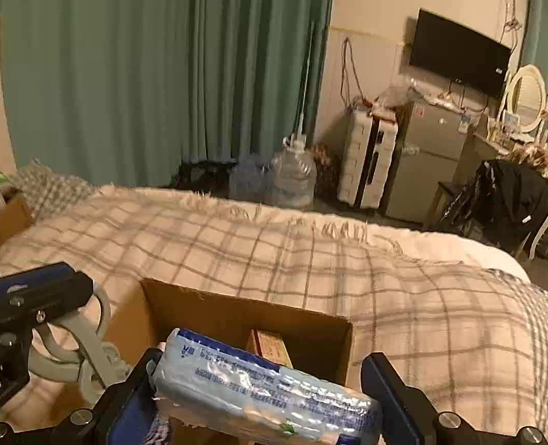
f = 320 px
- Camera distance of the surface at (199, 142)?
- 2314 mm
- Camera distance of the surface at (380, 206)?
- 2025 mm
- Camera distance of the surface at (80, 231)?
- 443 mm
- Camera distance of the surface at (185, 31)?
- 1848 mm
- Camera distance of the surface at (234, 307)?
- 285 mm
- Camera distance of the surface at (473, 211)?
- 1179 mm
